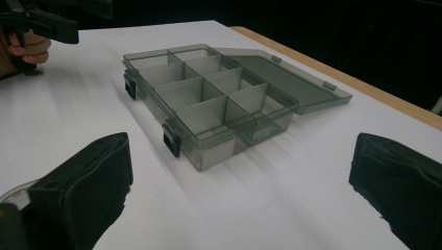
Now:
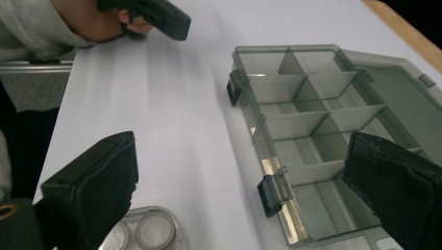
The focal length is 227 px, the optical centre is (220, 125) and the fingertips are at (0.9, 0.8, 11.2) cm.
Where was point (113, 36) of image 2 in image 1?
[4, 75]
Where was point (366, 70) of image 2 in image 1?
[235, 59]
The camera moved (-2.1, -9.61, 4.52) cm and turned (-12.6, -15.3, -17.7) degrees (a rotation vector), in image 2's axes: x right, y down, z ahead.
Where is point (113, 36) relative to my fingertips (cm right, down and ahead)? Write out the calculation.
Match in image 1: (4, 75)
Lens distortion: small
Corrected for the turn = (4, 75) rotated by (12.6, 15.3, 17.7) degrees = (112, -17)
Disparity in y = -17 − 36 = -53 px
Pixels from centre = -17 − 125 = -142 px
Depth = (focal length × move down − pixels from centre × move ahead) ÷ disparity = (227 × (-9.61) − (-142) × 4.52) ÷ (-53) = (-2181.47 − (-641.84)) ÷ (-53) = -1539.63 ÷ (-53) = 29.0 cm
Right of the camera = (x − centre x) × depth ÷ focal length = (113 − 220) × 29.0 ÷ 227 = -13.7 cm
Down from the camera = (y − centre y) × depth ÷ focal length = (36 − 125) × 29.0 ÷ 227 = -11.4 cm
From the fingertips = (right, down, depth) − fingertips = (-13.7, -11.4, 29.0) − (0.9, 0.8, 11.2) = (-14.6, -12.2, 17.8) cm
Would the fingertips close on that exact spot? no
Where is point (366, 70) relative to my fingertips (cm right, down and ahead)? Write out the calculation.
Match in image 1: (235, 59)
Lens distortion: small
Corrected for the turn = (235, 59) rotated by (12.6, 15.3, 17.7) degrees = (334, 13)
Disparity in y = 13 − 70 = -57 px
Pixels from centre = 13 − 125 = -112 px
Depth = (focal length × move down − pixels from centre × move ahead) ÷ disparity = (227 × (-9.61) − (-112) × 4.52) ÷ (-57) = (-2181.47 − (-506.24)) ÷ (-57) = -1675.23 ÷ (-57) = 29.4 cm
Right of the camera ≈ 19.2 cm
Down from the camera ≈ -7.2 cm
From the fingertips = (right, down, depth) − fingertips = (19.2, -7.2, 29.4) − (0.9, 0.8, 11.2) = (18.3, -8.0, 18.2) cm
Would the fingertips close on that exact spot? no
